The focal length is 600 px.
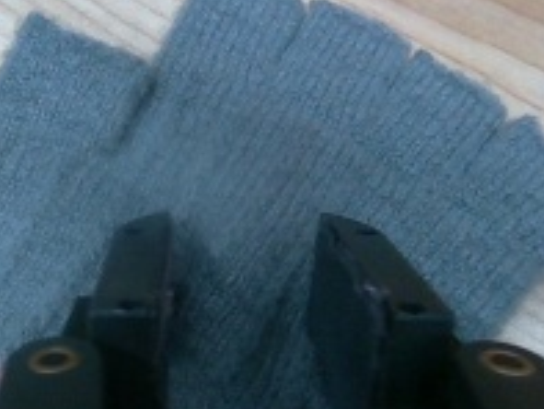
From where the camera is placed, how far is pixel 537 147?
137mm

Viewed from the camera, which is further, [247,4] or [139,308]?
[247,4]

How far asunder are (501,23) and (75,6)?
0.323ft

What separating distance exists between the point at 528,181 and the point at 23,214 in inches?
4.13

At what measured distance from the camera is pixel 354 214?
0.13 m

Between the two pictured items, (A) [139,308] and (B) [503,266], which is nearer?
(A) [139,308]

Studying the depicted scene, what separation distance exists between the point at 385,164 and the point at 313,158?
0.049ft

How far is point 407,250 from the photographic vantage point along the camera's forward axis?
0.12 meters

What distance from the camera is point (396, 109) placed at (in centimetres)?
13.5

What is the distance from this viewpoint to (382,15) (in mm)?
147

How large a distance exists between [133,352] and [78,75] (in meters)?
0.08

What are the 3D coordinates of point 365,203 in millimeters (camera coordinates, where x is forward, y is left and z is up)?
(128, -19, 0)

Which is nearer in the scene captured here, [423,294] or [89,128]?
[423,294]

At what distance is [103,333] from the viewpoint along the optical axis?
0.226 feet

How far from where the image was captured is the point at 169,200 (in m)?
0.12

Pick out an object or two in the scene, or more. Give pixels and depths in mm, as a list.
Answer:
- glove [318,134]: 131 mm

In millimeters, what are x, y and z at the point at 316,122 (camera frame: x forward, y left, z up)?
(131, -9, 17)

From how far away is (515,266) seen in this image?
0.415 ft
